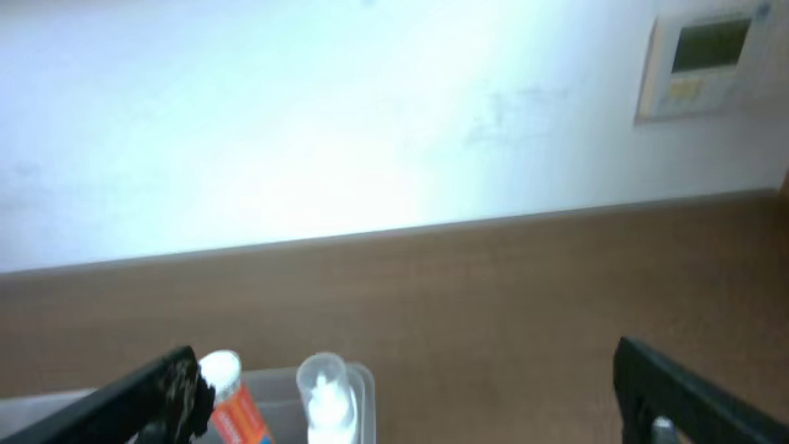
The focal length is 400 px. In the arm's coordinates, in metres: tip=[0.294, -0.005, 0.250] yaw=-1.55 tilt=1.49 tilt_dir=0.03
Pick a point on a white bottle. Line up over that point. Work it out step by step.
White bottle: at (322, 376)
Where the gripper would land: below the image
Gap right in the image: about -0.057 m
Gap up in the image: about 0.098 m
Image right, in the arm's axes = (cos(yaw), sin(yaw)) = (cos(-1.55), sin(-1.55)) = (0.021, -1.000)
Image up, in the arm's axes = (-sin(yaw), cos(yaw)) = (1.000, 0.021)
Move = gap right * image right + gap up * image up = -0.057 * (0.021, -1.000) + 0.098 * (1.000, 0.021) = (0.097, 0.059) m
New position = tip + move = (0.294, -0.005) + (0.097, 0.059) = (0.391, 0.054) m
Distance to move = sqrt(0.097^2 + 0.059^2) = 0.114 m
Already lined up (within 0.02 m)? 0.114 >= 0.02, so no
